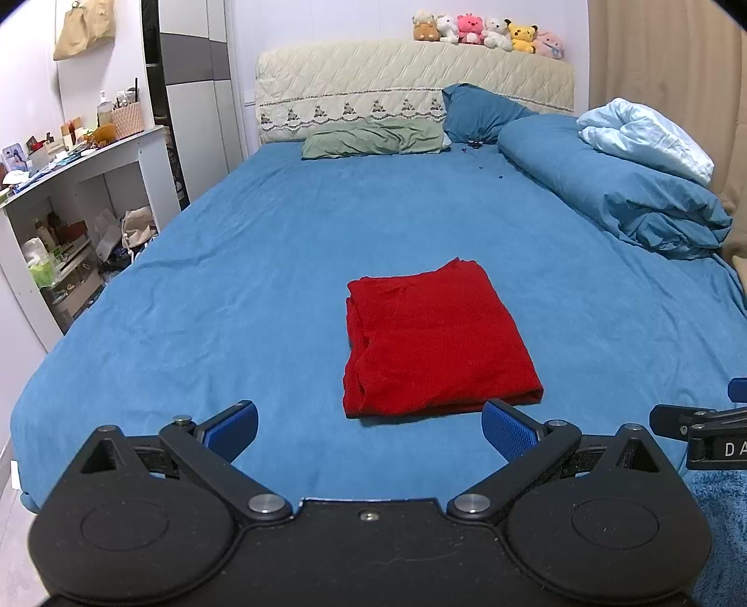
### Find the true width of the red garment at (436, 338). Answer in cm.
Best guess: 21.7 cm.

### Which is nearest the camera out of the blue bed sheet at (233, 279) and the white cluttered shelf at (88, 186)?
It looks like the blue bed sheet is nearer.

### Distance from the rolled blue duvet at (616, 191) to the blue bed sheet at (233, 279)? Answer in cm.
Roughly 88.3 cm in a straight line.

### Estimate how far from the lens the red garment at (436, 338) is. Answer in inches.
Roughly 16.6 in.

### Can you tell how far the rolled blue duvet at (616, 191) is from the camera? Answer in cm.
Estimated at 63.8 cm.

